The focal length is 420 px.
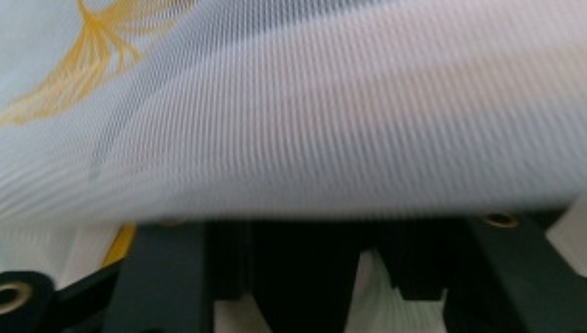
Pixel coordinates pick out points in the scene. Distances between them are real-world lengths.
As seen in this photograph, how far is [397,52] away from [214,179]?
4.0 centimetres

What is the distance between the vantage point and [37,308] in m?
0.06

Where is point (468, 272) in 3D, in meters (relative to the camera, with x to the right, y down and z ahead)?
(0.029, 0.017, 0.070)

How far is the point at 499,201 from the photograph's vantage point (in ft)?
0.24

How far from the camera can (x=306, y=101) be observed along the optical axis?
2.91 inches

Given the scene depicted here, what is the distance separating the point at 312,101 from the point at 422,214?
29 mm

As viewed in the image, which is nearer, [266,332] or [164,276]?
[164,276]

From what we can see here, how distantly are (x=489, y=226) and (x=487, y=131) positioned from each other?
0.052ft

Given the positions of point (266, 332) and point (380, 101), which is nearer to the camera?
point (380, 101)

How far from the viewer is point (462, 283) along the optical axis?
72 mm

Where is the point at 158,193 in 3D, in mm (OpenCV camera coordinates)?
(-26, 5, 80)

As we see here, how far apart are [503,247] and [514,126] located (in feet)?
0.07

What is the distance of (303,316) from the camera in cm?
11.1

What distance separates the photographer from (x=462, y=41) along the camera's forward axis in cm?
7.2

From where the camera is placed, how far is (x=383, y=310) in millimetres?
115

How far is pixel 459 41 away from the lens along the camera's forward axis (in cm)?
7.2
